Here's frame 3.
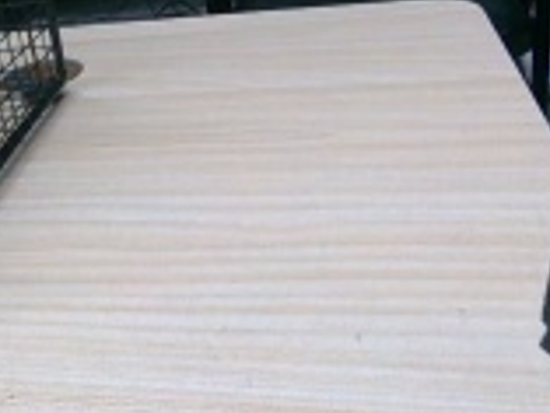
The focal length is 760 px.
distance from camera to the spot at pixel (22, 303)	26 cm.
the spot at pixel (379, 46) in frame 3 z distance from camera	43 cm.
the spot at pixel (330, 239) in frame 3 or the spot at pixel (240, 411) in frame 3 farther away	The spot at pixel (330, 239) in frame 3.
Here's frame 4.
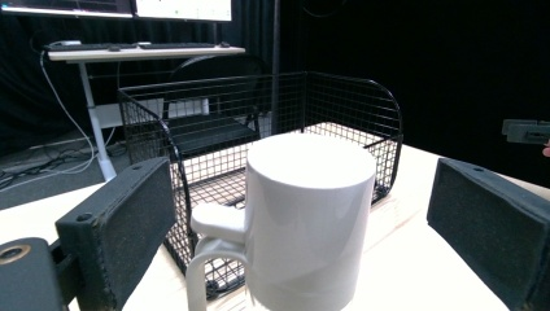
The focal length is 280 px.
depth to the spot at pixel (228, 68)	109 cm.
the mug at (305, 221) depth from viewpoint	11 cm.
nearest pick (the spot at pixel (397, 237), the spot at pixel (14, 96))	The spot at pixel (397, 237).
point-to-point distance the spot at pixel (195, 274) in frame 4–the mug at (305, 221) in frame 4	8 cm.
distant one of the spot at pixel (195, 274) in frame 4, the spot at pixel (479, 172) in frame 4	The spot at pixel (195, 274) in frame 4.
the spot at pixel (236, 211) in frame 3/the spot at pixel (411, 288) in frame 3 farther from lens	The spot at pixel (236, 211) in frame 3.
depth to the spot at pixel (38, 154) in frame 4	186 cm.
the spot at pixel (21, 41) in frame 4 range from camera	160 cm.
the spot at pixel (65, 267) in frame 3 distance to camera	27 cm.
